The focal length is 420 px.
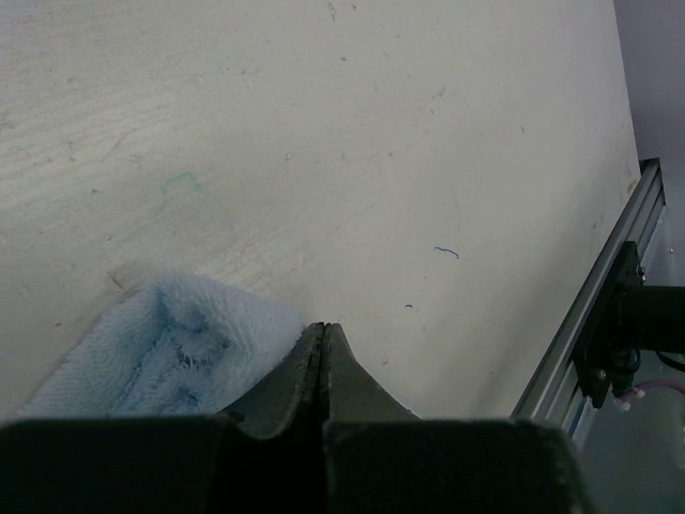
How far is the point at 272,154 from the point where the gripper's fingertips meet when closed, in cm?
6.9

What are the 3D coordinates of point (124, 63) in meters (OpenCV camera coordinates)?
(-0.068, -0.059, 0.124)

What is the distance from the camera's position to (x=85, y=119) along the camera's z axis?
117mm

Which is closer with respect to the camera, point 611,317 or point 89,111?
point 89,111

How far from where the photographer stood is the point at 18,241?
10.7 centimetres

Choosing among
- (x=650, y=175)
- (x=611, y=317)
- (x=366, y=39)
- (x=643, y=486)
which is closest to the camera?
(x=366, y=39)

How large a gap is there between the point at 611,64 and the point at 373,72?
1.342 ft

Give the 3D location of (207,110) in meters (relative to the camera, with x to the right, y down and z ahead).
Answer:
(-0.049, -0.051, 0.142)

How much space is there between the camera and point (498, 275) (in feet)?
0.911

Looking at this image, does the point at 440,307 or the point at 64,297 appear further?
the point at 440,307

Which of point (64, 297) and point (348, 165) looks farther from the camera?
point (348, 165)

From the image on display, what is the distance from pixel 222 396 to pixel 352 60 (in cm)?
15.2

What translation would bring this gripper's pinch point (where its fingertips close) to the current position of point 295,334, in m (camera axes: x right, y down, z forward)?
(-0.011, 0.003, 0.004)

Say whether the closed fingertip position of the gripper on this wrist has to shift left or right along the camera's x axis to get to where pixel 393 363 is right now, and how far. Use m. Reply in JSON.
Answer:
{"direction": "right", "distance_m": 0.030}

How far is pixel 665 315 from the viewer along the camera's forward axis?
14.64 inches

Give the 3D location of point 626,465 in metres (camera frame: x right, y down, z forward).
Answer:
(0.310, 0.229, 0.461)

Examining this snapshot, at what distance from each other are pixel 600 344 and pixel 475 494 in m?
0.417

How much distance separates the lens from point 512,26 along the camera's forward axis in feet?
0.982

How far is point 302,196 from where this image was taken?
0.553 feet

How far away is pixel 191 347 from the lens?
0.434 ft

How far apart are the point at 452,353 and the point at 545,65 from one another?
25.5 centimetres

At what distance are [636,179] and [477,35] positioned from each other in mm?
385

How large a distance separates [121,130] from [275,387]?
0.091 meters

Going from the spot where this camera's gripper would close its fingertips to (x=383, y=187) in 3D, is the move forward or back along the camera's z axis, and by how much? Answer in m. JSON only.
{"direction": "forward", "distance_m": 0.054}

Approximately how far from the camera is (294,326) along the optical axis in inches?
6.12

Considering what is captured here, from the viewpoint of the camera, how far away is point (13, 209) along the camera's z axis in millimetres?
106

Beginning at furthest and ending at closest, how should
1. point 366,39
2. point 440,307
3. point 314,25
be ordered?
point 440,307 > point 366,39 > point 314,25
